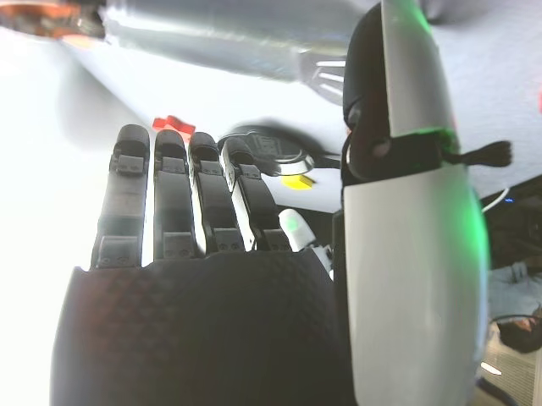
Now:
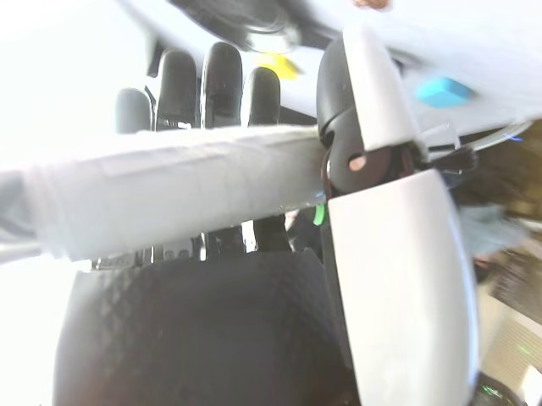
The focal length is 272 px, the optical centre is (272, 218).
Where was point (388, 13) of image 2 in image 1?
hidden
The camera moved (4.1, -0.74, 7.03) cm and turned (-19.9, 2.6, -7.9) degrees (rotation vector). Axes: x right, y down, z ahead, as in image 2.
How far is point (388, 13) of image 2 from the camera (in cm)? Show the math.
Match in image 1: hidden, so can't triangulate
Depth by eye ≈ 24.5 cm
